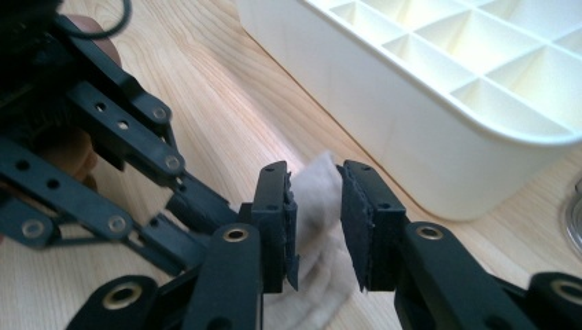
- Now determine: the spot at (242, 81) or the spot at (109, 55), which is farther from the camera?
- the spot at (242, 81)
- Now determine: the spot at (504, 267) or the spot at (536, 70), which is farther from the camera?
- the spot at (536, 70)
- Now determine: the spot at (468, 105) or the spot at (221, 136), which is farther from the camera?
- the spot at (221, 136)
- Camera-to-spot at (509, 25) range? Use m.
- approx. 0.203 m
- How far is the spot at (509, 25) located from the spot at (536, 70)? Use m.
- approx. 0.036 m
